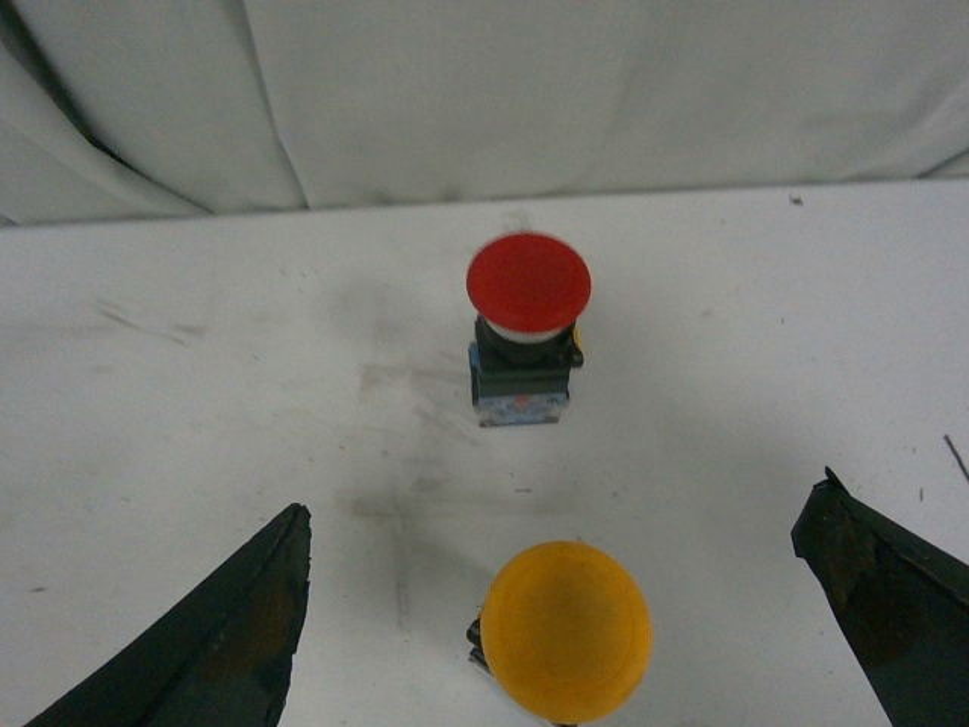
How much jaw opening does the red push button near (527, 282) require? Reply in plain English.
The real width of the red push button near (527, 282) is roughly 3.7 centimeters.

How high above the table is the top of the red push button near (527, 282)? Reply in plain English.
Measured up from the table, the highest point of the red push button near (527, 282) is at 7.7 centimeters.

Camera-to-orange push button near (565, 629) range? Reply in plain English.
The photo places the orange push button near (565, 629) at a depth of 13.2 centimeters.

